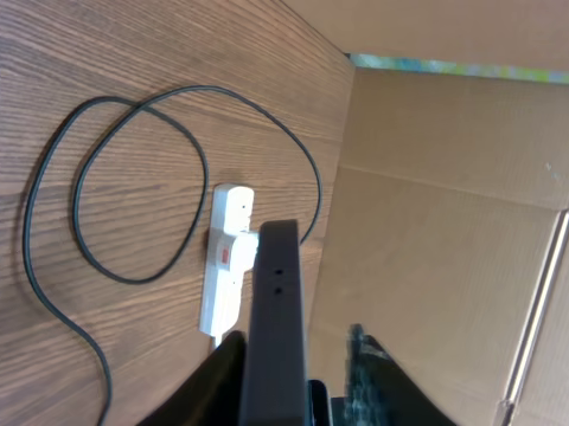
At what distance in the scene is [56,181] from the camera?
12.77 inches

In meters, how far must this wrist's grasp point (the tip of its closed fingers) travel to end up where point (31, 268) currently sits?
0.294

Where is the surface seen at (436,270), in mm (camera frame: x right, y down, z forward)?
(307, 116, 760)

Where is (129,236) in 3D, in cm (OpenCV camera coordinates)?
(-15.7, 2.4, 40.1)

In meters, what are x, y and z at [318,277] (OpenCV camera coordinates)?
(0.080, 0.151, 0.897)

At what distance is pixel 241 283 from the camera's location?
0.567 meters

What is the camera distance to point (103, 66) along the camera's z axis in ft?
1.103

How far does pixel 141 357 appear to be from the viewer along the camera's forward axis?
17.85 inches

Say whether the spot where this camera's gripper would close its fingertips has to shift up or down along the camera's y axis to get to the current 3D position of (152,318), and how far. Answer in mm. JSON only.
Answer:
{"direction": "down", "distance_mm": 89}

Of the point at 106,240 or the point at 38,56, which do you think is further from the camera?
the point at 106,240

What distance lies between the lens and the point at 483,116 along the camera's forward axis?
0.698m

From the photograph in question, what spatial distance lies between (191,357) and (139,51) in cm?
39.2

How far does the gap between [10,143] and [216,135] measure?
0.229m

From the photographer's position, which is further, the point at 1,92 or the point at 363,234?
the point at 363,234

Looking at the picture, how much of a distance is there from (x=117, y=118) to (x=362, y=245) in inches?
23.62

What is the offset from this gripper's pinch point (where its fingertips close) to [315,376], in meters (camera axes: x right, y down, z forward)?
(0.071, 0.357, 0.817)

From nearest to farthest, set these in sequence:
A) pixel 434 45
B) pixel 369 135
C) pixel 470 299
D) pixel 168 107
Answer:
pixel 168 107, pixel 434 45, pixel 470 299, pixel 369 135

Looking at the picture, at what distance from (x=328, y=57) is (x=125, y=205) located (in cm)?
47.8

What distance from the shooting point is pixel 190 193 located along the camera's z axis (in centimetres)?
46.4

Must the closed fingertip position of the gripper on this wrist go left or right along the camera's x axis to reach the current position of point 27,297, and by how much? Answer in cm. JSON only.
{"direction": "left", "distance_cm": 21.4}

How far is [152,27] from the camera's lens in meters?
0.369

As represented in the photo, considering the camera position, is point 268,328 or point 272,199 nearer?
point 268,328

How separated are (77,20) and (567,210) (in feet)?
2.454

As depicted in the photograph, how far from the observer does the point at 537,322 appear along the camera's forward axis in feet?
2.209

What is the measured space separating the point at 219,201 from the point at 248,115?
0.128m

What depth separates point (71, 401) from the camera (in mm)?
383

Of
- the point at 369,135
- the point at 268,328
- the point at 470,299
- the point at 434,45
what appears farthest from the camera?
the point at 369,135
